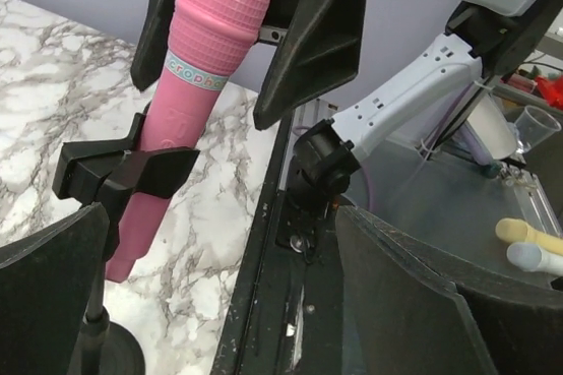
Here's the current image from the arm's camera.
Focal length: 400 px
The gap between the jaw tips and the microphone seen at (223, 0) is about 10.4 cm.
